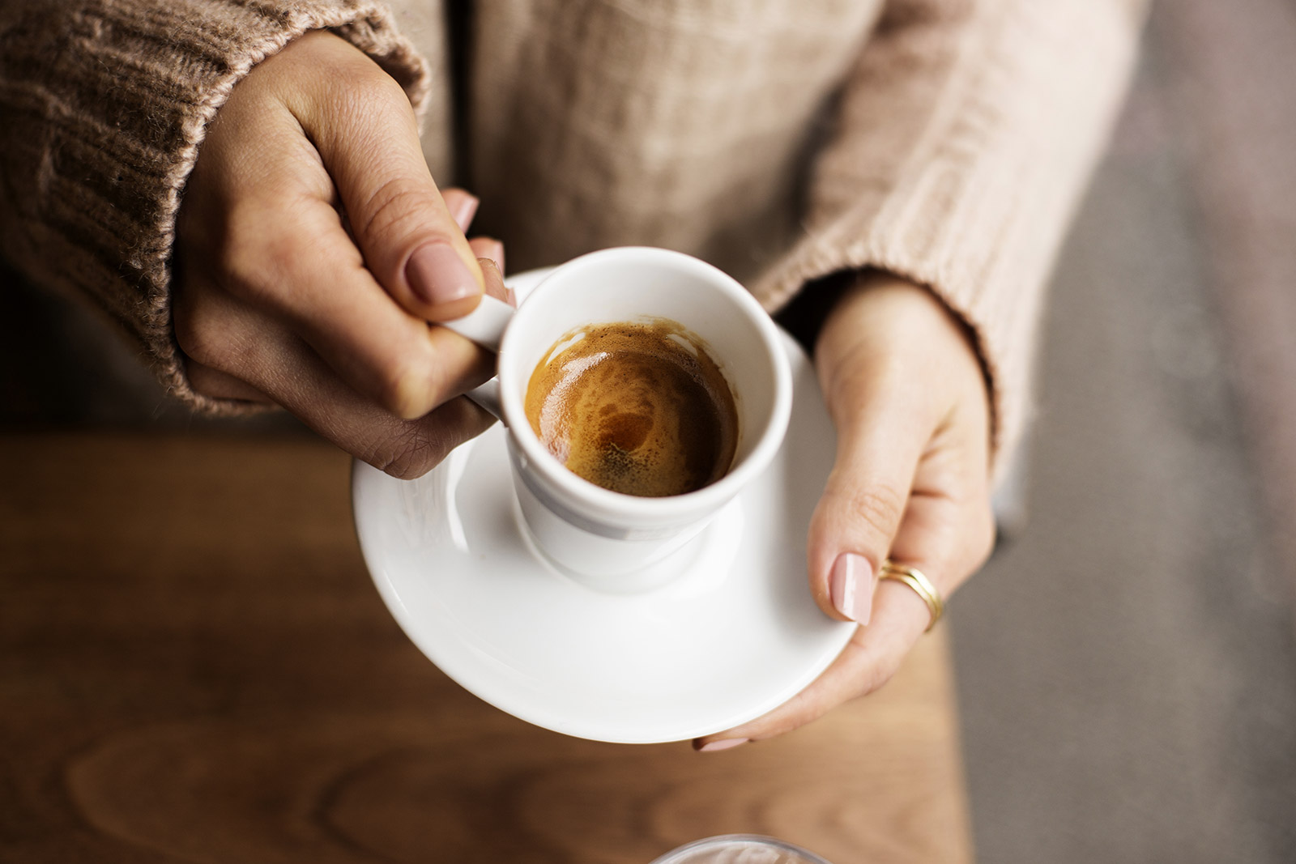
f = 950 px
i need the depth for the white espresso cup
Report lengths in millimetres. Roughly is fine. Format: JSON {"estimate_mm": 213}
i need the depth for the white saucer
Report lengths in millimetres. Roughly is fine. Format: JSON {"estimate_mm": 222}
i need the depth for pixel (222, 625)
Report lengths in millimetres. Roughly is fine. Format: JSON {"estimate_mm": 277}
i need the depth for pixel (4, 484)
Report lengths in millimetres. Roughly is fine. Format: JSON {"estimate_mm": 292}
